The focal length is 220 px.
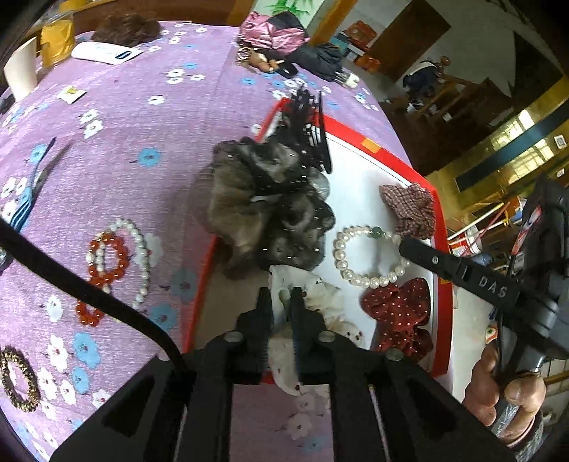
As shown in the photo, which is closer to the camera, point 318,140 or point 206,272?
point 206,272

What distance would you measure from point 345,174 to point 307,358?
207mm

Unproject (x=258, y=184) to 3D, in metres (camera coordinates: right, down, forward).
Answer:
(-0.014, -0.031, 0.125)

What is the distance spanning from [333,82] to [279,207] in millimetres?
385

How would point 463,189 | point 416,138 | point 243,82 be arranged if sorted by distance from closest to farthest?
point 243,82 < point 463,189 < point 416,138

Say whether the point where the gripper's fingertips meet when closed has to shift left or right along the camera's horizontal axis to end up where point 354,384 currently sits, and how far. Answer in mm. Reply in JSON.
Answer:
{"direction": "right", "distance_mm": 21}

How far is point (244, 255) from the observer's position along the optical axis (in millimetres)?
128

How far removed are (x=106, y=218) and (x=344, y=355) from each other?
0.177 m

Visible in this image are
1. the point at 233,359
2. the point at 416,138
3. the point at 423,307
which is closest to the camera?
the point at 233,359

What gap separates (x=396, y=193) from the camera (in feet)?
0.738

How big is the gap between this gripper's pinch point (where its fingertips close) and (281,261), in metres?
0.021

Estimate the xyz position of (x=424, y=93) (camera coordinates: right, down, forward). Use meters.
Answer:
(1.727, -1.760, 1.800)

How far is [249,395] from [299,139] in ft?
0.691

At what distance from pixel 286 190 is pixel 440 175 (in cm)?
190.3

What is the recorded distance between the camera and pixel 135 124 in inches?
6.36

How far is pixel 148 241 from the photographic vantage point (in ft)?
0.454

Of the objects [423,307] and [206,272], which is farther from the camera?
[423,307]

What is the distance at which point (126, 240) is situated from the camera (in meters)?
0.131

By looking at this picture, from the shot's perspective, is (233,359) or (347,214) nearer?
(233,359)

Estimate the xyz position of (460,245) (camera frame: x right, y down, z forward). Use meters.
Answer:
(1.631, 0.073, 1.522)

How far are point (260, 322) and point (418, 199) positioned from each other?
0.240 metres

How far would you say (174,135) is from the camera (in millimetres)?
176

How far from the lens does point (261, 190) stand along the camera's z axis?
0.127 m

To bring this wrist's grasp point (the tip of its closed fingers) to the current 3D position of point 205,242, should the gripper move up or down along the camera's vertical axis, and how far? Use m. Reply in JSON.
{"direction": "up", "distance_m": 0.031}

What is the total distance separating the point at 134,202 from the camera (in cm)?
14.2

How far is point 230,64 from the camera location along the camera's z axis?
0.250m

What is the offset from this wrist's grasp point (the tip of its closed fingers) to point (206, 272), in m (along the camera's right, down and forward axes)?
(-0.048, -0.013, 0.001)
